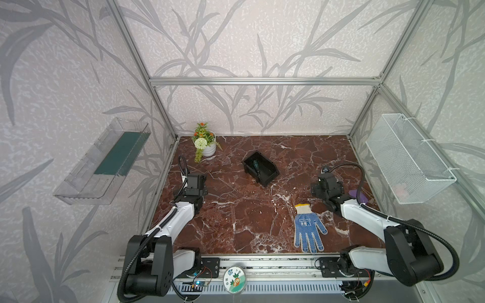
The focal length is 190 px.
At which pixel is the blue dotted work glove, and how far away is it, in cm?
(307, 224), 86.1 cm
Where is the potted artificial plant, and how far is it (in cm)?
(203, 140), 99.0 cm
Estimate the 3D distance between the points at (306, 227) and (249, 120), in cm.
69.8
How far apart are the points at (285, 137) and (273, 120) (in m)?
0.142
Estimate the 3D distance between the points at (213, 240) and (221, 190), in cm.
24.8
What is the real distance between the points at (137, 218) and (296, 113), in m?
1.032
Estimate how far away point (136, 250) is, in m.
0.420
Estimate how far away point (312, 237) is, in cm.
82.7
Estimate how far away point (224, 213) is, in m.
0.902
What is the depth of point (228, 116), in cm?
116.0
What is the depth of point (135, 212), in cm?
88.2
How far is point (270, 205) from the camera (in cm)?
92.7
